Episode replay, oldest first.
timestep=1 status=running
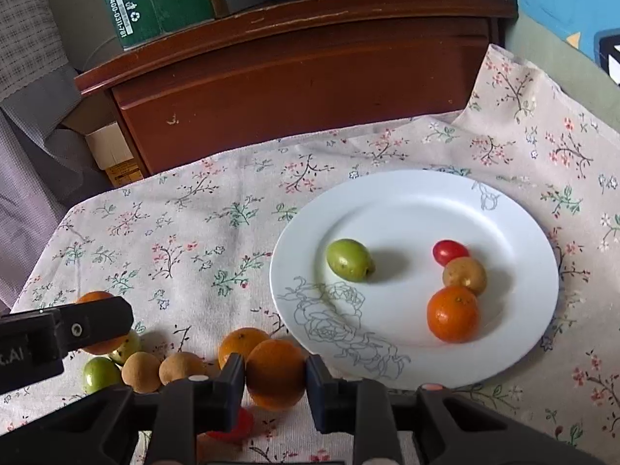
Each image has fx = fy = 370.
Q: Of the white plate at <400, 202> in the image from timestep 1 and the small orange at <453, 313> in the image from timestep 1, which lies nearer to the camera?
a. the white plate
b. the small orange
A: b
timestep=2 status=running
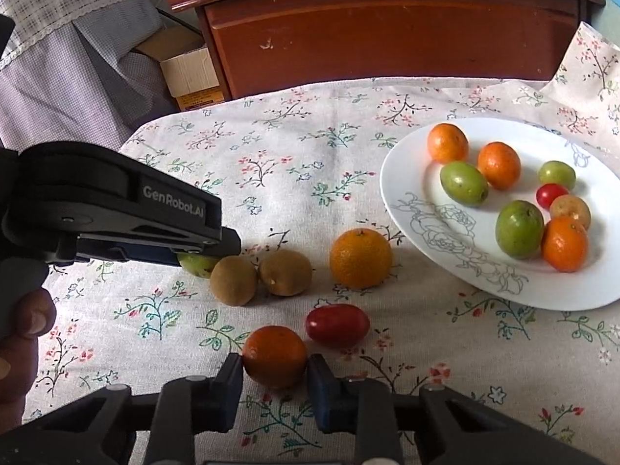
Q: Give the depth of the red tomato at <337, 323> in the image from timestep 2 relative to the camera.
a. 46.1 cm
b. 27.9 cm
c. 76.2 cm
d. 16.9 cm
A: d
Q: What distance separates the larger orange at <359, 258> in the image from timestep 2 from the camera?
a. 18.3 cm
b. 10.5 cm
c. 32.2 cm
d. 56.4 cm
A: a
